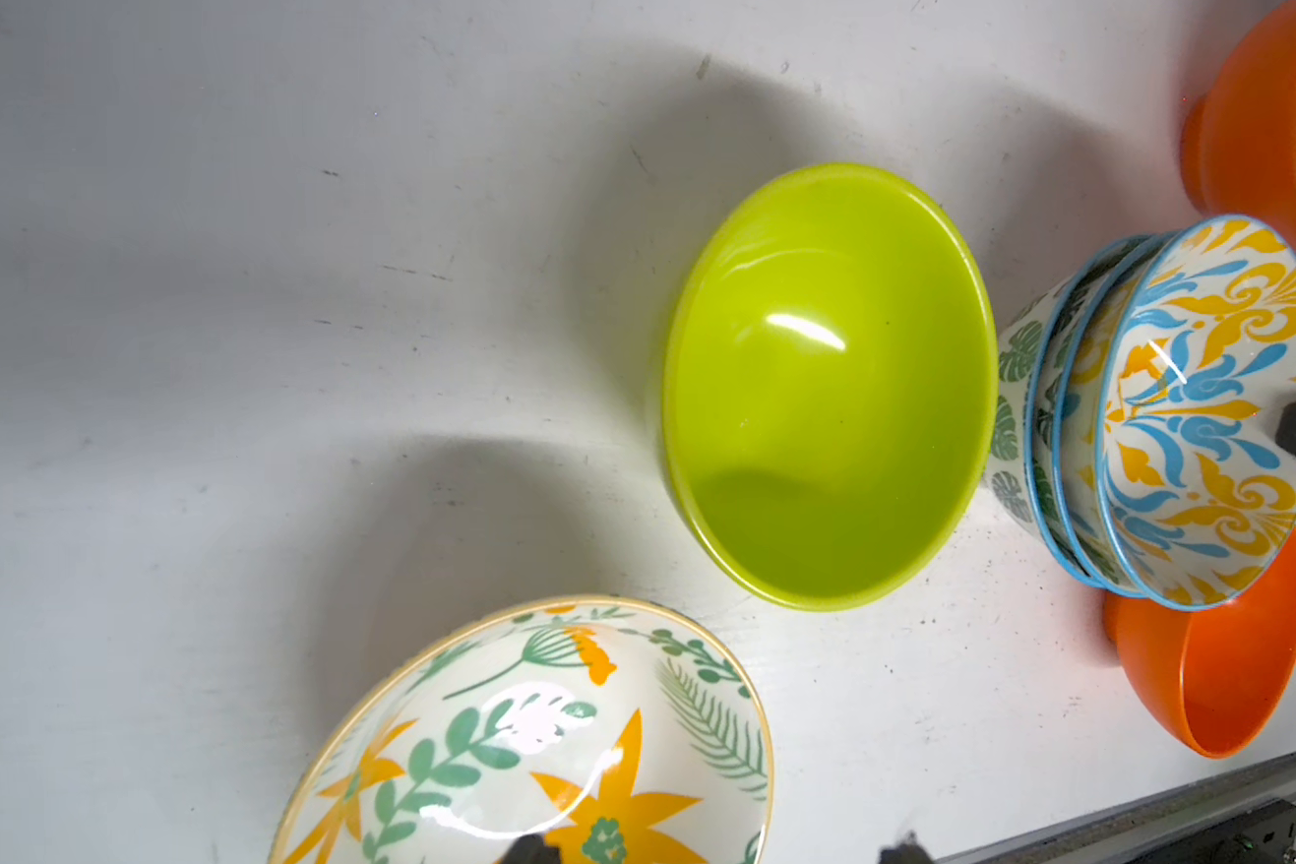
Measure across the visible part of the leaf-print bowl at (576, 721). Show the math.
Real span ~ 12.0 cm
Edges: (281, 825), (762, 842)
Apparent span = sqrt((762 - 281)**2 + (842 - 825)**2) = 481 px
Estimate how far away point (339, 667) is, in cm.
18.1
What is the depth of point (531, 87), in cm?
18.0
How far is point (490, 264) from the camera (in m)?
0.182
